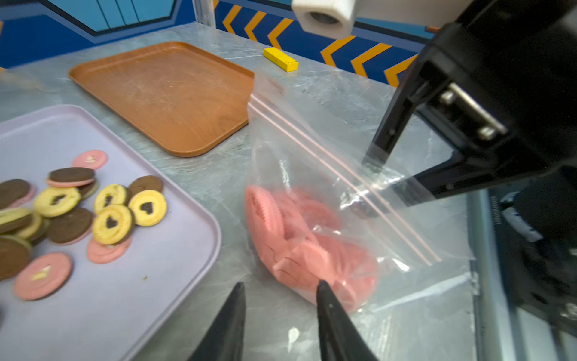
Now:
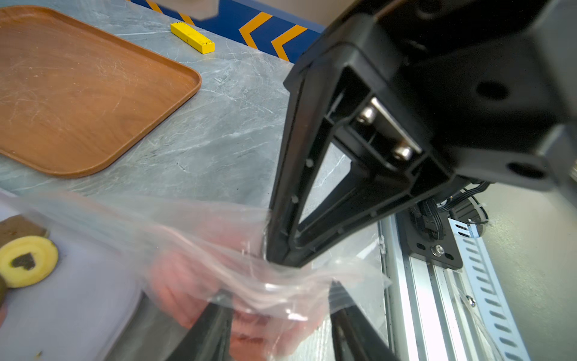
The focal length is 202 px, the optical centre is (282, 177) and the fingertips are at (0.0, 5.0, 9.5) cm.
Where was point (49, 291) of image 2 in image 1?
[158, 234]
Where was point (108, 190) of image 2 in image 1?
[204, 170]
